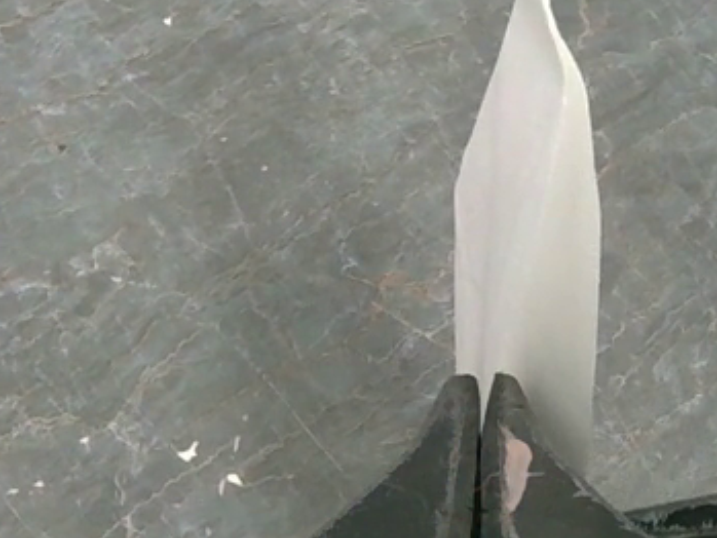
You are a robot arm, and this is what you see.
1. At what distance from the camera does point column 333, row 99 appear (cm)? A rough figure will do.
52 centimetres.
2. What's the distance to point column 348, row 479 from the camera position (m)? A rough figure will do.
0.45 metres.
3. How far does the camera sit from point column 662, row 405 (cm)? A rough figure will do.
51 centimetres.
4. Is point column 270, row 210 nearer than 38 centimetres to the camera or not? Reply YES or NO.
NO.
